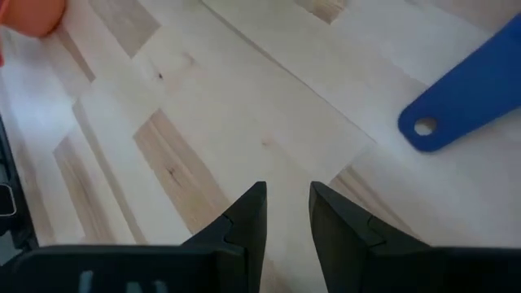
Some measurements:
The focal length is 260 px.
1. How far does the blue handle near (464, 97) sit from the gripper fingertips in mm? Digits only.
101
